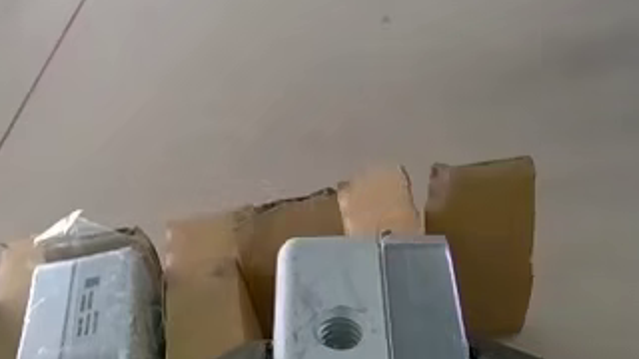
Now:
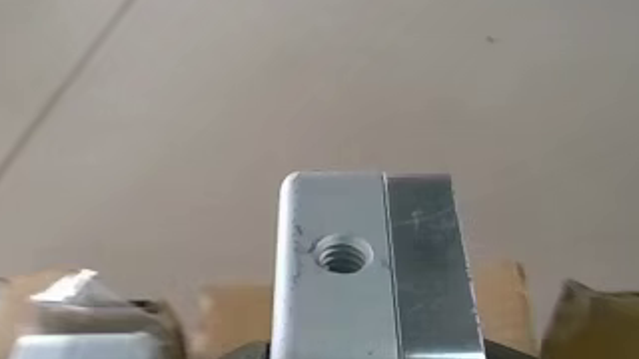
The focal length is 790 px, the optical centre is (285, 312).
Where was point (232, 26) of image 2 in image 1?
[164, 28]
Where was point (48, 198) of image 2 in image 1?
[29, 191]
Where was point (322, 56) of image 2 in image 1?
[245, 42]
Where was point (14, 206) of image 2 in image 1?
[0, 202]
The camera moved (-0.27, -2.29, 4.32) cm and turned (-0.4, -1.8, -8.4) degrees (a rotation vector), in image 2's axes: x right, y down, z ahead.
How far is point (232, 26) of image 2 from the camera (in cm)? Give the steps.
Same point in image 1: (164, 28)
Lens distortion: small
Corrected for the turn = (164, 28) rotated by (0.4, 1.8, 8.4) degrees = (232, 10)
Shift in y = 10 - 26 = -16 px
Pixels from centre = 10 - 312 = -302 px
Depth = (focal length · move down - pixels from centre · move ahead) / shift = (790 · (-2.29) - (-302) · 4.32) / (-16) = (-1809.1 - (-1304.64)) / (-16) = -504.46 / (-16) = 31.5 cm
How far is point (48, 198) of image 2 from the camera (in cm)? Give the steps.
Same point in image 1: (29, 191)
Lens distortion: small
Corrected for the turn = (29, 191) rotated by (0.4, 1.8, 8.4) degrees = (76, 152)
Shift in y = 152 - 198 = -46 px
Pixels from centre = 152 - 312 = -160 px
Depth = (focal length · move down - pixels from centre · move ahead) / shift = (790 · (-2.29) - (-160) · 4.32) / (-46) = (-1809.1 - (-691.2)) / (-46) = -1117.9 / (-46) = 24.3 cm
